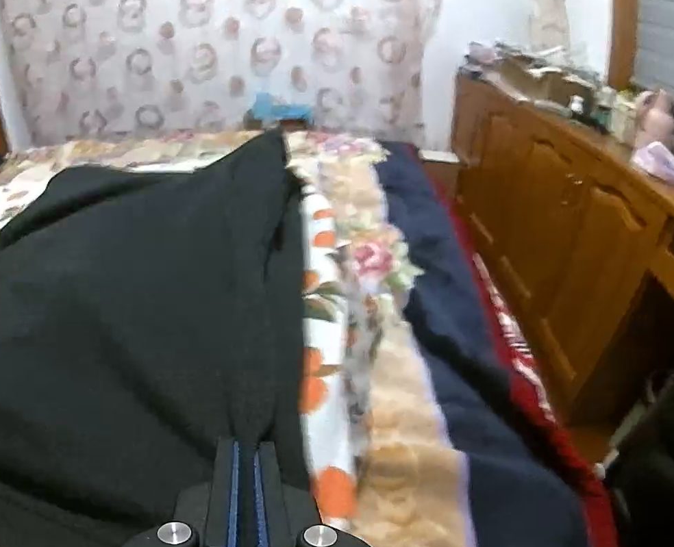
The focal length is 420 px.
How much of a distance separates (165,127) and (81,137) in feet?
1.62

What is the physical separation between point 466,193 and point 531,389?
1700mm

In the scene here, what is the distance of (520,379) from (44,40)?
97.70 inches

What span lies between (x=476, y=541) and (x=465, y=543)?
1.3 centimetres

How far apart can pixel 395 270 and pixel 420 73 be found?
1624 mm

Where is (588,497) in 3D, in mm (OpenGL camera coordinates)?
(318, -239, -388)

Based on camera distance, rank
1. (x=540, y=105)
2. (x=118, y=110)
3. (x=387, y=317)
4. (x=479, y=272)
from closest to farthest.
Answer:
(x=387, y=317), (x=479, y=272), (x=540, y=105), (x=118, y=110)

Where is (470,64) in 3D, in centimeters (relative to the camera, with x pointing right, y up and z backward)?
(71.0, 105.0, -186.8)

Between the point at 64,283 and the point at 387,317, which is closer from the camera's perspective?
the point at 64,283

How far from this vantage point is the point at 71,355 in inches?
5.88

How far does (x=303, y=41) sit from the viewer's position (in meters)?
1.87

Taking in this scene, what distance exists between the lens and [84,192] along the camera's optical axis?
289mm

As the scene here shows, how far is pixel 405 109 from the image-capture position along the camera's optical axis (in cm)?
205.8

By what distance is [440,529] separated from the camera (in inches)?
14.84

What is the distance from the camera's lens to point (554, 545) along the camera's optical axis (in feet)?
1.15

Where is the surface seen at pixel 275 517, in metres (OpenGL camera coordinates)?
(-0.011, -0.050, -0.076)

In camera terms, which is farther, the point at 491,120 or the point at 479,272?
the point at 491,120

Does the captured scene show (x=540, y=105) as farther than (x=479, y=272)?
Yes

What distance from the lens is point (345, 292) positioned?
0.26 metres

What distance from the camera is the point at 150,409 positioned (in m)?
0.14

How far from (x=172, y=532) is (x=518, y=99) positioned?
5.658 feet

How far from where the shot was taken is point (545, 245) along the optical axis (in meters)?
1.33

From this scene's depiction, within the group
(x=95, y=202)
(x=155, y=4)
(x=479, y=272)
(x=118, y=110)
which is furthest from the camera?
(x=118, y=110)
